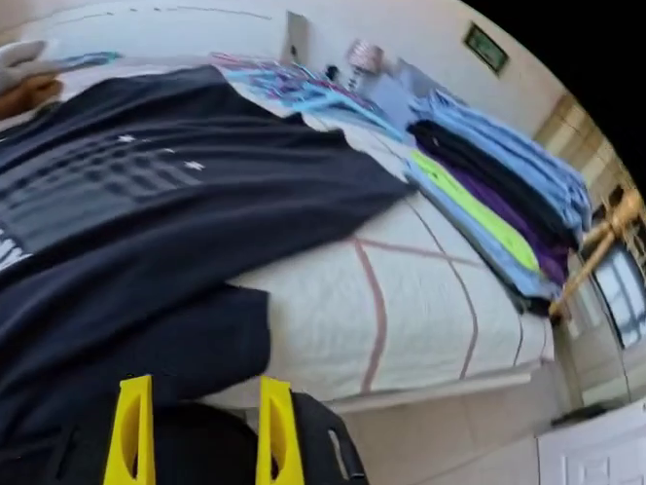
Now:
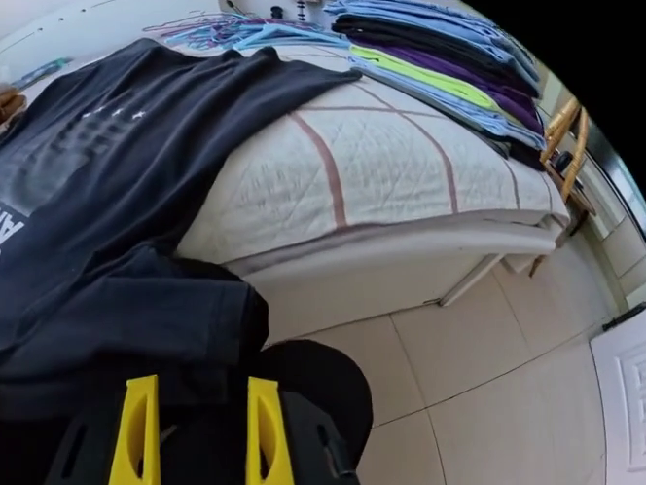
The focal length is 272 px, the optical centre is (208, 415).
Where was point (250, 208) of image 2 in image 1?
[292, 366]
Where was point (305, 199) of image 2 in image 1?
[345, 364]
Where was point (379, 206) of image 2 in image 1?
[404, 375]
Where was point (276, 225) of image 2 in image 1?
[309, 385]
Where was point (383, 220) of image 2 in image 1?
[402, 387]
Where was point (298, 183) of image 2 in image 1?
[346, 347]
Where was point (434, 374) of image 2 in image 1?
[385, 472]
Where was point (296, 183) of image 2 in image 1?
[344, 347]
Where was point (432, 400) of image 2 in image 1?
out of view
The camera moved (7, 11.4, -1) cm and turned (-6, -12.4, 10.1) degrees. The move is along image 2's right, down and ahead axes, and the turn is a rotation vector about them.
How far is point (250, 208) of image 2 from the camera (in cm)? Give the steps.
In image 1: (292, 366)
Lens distortion: too large to triangulate
Estimated depth ≈ 21.3 cm
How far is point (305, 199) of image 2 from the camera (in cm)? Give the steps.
In image 1: (345, 364)
Lens distortion: too large to triangulate
Estimated depth ≈ 20.8 cm
